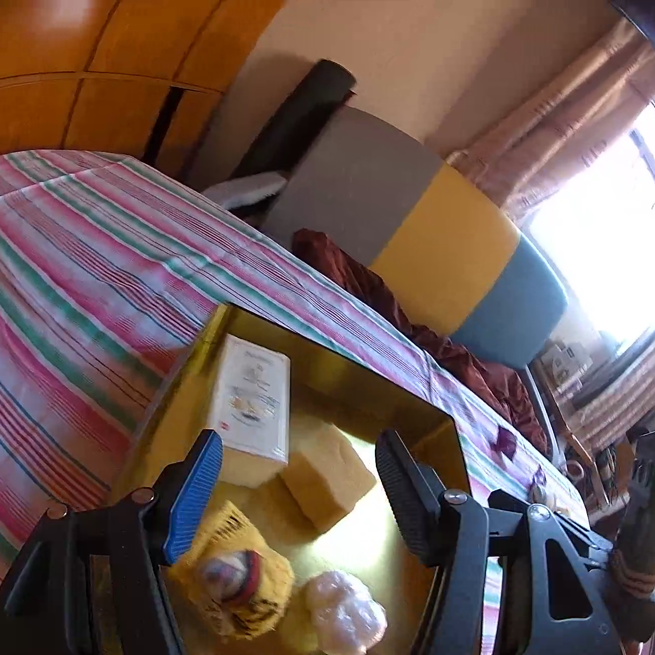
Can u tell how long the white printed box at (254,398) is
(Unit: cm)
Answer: 10.5 centimetres.
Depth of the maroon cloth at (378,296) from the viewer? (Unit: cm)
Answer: 58.1 centimetres.
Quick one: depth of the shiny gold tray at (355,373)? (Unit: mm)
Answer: 288 millimetres.
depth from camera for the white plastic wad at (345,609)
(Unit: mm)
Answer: 127 millimetres.
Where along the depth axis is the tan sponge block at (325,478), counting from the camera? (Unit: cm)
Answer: 19.9 centimetres.
